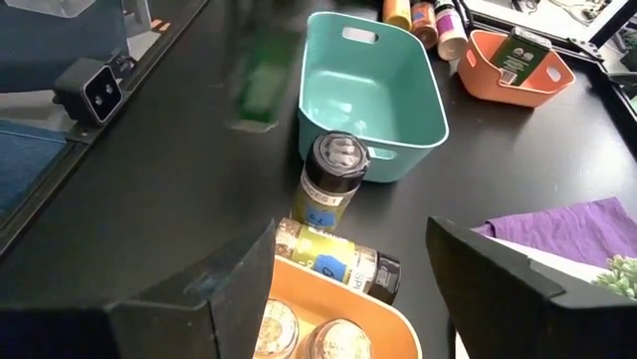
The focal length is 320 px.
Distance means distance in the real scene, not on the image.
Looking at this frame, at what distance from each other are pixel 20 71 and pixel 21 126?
2.088 ft

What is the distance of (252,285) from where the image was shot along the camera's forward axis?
8.1 cm

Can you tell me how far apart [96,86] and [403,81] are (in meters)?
0.341

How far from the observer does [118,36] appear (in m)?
0.858

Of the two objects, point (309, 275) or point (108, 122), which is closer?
point (309, 275)

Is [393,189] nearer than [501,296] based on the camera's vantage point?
No

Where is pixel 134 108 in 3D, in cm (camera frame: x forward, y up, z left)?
(35.1, 7.7, 20.0)

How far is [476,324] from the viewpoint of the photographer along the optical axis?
79mm

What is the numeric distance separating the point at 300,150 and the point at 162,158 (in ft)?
0.451

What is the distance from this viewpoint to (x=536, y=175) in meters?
0.423

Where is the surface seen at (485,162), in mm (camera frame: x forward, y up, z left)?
(416, 21, -216)

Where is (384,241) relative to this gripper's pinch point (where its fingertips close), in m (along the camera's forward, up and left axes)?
(0.209, -0.043, -0.055)

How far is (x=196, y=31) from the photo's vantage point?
0.453 metres

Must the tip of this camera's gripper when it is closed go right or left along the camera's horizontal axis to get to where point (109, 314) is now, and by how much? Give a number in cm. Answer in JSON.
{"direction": "left", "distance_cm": 3.3}

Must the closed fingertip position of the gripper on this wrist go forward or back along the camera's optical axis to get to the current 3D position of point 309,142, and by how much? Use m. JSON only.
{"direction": "forward", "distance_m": 0.199}

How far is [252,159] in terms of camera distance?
0.343 meters

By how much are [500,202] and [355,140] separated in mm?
241

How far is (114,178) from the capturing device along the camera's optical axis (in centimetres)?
29.9

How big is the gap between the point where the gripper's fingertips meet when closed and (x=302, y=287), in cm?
14.2

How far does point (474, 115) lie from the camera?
470 millimetres

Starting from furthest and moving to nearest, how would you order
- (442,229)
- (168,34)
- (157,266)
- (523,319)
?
(168,34) > (157,266) > (442,229) > (523,319)

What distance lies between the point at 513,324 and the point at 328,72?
1.367 ft

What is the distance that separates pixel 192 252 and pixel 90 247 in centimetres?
7.9

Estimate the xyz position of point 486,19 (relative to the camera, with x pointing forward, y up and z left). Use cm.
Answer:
(63.0, 31.1, -33.0)

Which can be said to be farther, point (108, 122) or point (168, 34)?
point (168, 34)

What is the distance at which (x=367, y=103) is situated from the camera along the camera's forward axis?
43.0 centimetres

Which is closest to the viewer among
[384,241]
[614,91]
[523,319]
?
[523,319]
